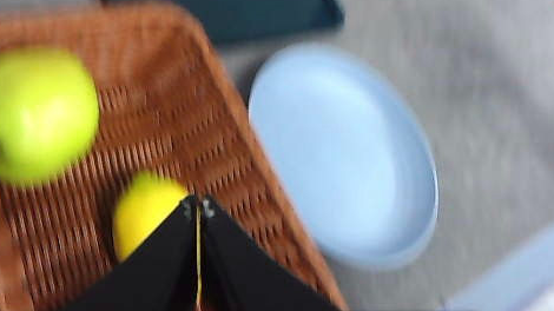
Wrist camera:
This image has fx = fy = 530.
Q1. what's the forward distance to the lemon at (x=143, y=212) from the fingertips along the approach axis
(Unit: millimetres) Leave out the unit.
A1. 153

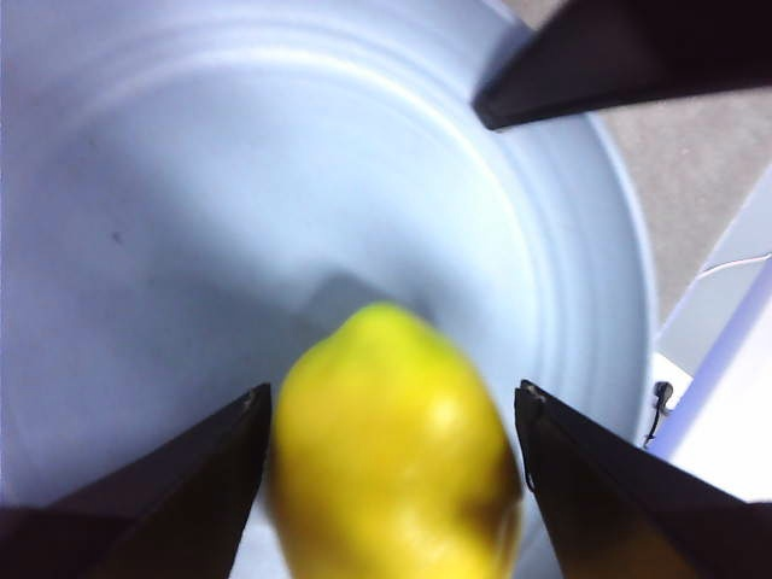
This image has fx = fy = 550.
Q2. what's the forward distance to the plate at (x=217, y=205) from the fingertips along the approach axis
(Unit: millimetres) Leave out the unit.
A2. 57

